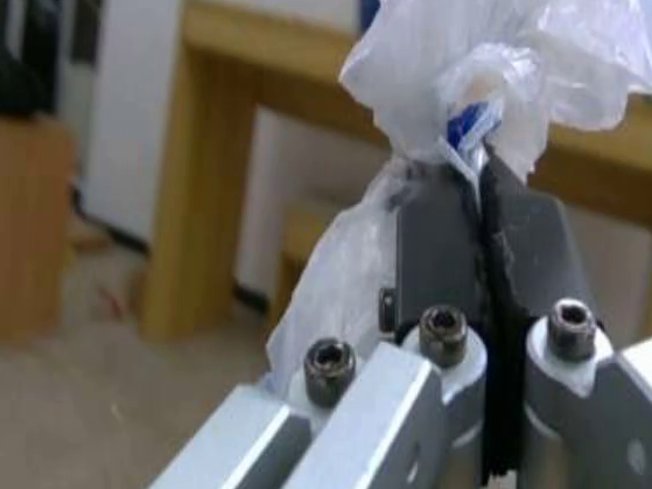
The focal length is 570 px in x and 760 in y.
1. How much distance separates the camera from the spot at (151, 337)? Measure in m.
1.76 meters or so.
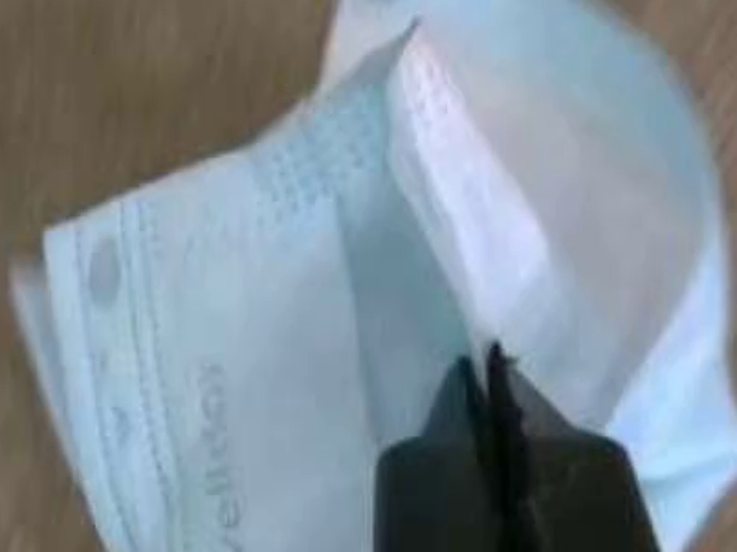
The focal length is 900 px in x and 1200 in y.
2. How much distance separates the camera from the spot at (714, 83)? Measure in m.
0.17 meters or so.
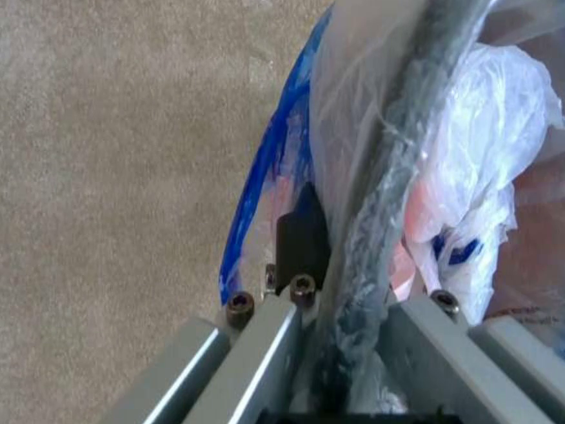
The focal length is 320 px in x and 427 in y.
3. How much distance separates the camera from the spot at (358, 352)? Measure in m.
0.09 meters or so.
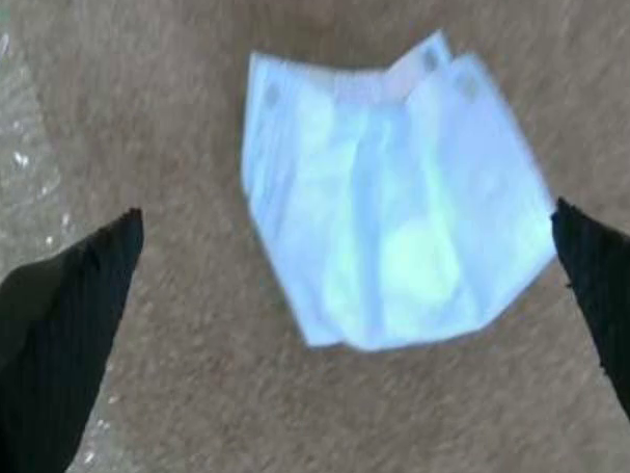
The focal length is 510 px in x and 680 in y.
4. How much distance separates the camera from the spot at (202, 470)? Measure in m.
0.20 meters or so.
